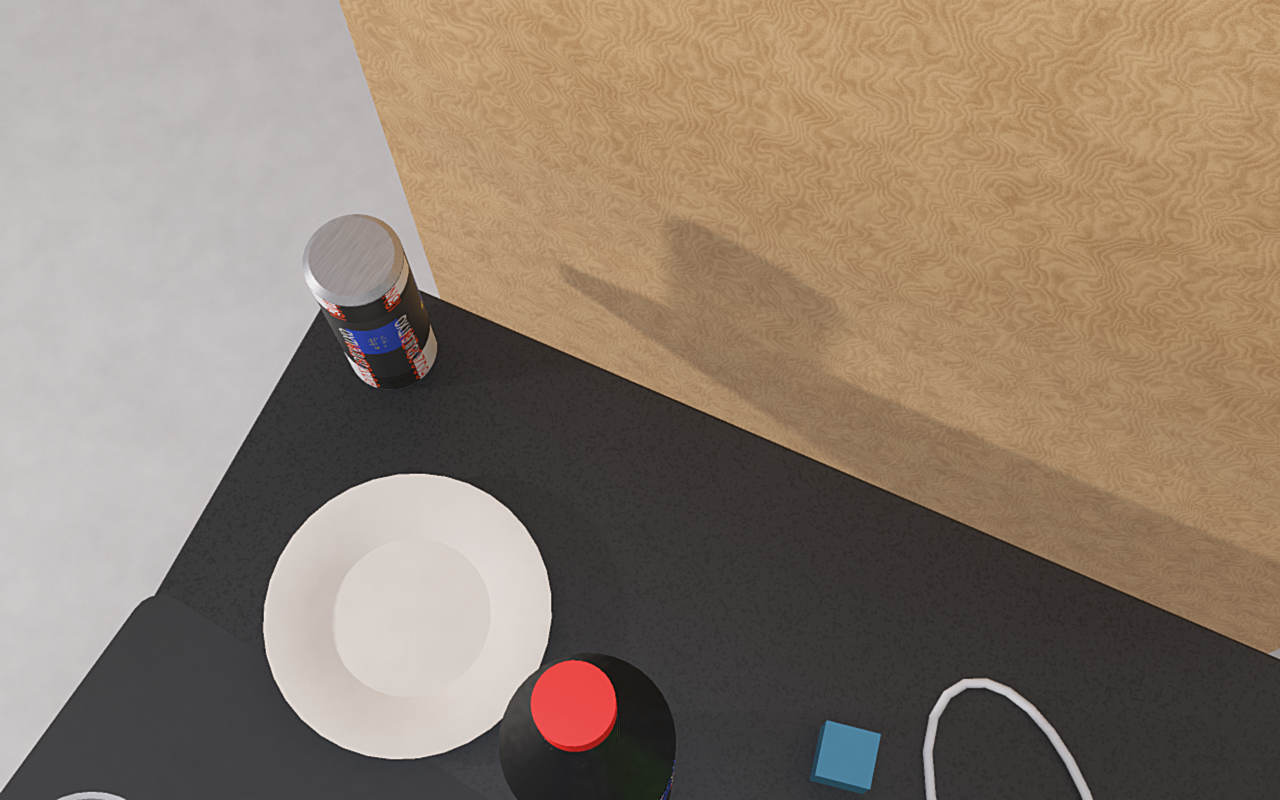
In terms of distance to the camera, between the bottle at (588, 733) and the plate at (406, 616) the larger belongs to the plate.
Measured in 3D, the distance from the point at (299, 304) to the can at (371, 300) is 94.1 centimeters.
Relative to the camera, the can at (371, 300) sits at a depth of 75.7 centimeters.
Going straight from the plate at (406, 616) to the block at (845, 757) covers 25.6 centimeters.
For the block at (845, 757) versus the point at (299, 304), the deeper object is the point at (299, 304).
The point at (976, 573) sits 83.8 centimeters from the camera.
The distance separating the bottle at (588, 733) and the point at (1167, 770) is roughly 42.8 centimeters.
